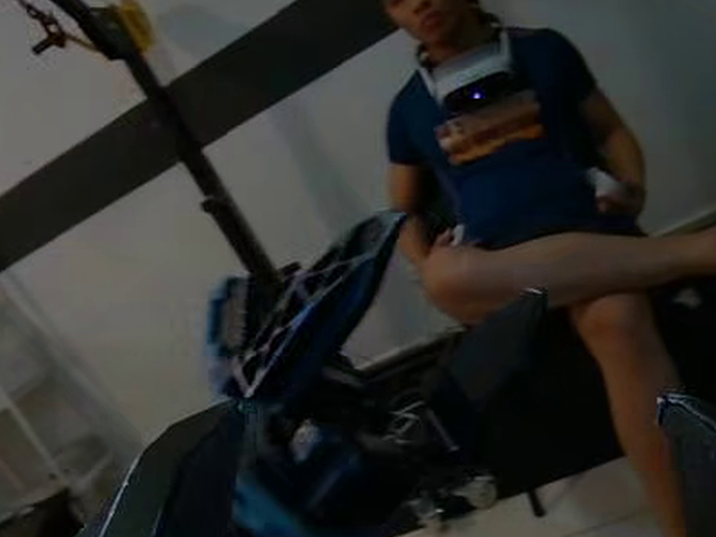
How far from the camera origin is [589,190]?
51.50 inches

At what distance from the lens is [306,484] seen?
220 millimetres

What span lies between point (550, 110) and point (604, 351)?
21.45 inches

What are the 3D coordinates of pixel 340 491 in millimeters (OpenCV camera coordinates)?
(-5, 68, 219)

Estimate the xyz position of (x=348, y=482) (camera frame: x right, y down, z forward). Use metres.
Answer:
(-0.003, 0.065, 0.220)

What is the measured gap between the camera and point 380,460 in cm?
22.4

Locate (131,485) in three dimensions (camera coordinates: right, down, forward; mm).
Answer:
(-26, 25, 85)

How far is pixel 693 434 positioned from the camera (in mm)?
97

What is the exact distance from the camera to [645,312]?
3.340ft

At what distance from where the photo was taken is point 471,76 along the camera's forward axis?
133.2cm

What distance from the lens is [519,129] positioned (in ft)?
4.440

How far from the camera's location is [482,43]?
4.497 ft

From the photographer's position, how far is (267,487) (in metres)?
0.221
